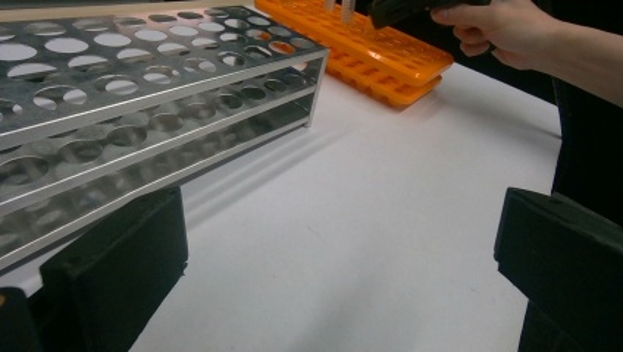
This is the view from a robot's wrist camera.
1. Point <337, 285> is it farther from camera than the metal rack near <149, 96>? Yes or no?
Yes.
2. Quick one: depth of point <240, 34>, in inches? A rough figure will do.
9in or so.
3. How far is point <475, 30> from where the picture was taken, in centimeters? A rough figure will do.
Estimated at 36cm.
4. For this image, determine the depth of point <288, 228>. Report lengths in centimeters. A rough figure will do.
Point <288, 228> sits about 20cm away.
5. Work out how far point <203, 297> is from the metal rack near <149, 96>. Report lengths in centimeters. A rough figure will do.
Straight line: 10cm.
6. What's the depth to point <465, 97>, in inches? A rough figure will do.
Estimated at 17in.
